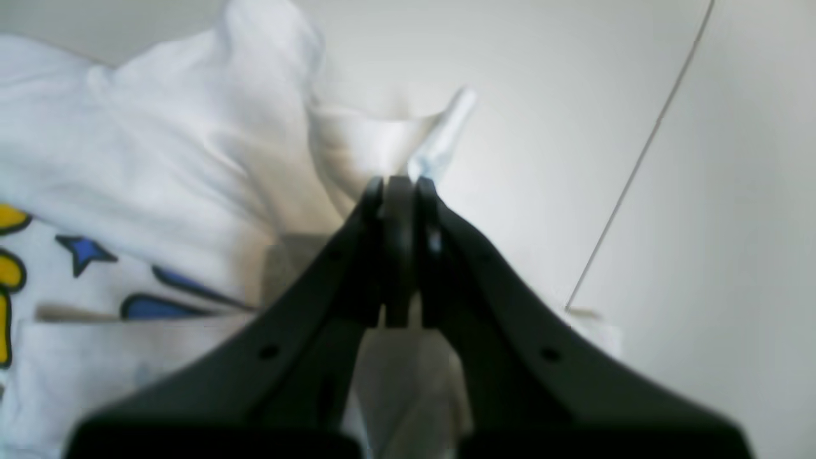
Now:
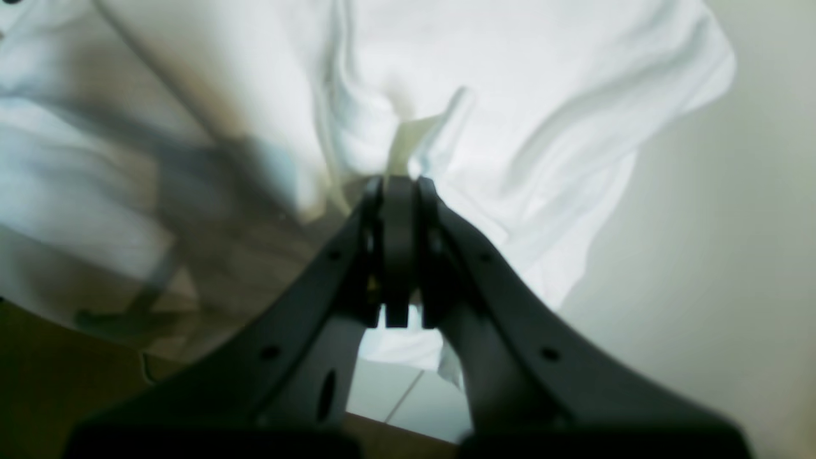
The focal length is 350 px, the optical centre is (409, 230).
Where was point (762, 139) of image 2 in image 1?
[720, 374]
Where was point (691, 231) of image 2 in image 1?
out of view
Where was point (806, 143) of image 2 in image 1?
[783, 366]
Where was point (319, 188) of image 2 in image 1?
out of view
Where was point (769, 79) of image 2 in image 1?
[701, 318]
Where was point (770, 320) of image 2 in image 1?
out of view
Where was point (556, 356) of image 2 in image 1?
on the gripper
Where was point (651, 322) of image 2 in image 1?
out of view
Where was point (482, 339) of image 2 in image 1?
on the gripper
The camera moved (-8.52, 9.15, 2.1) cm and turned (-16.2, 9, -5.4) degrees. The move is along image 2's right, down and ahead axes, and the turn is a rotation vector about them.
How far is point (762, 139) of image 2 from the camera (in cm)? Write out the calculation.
In image 1: (720, 374)
Lens distortion: small
Without the rotation = (720, 374) rotated by (16.2, -9, 5.4) degrees = (608, 280)
Disparity in x = 608 - 762 = -154 px
Pixels from centre = 608 - 409 = 199 px
Depth = (focal length * move right - pixels from centre * move ahead) / disparity = (350 * (-8.52) - 199 * 2.1) / (-154) = (-2982 - 417.9) / (-154) = -3399.9 / (-154) = 22.1 cm
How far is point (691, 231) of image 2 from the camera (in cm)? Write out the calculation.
In image 1: out of view, so can't triangulate
Depth ~ 23.0 cm
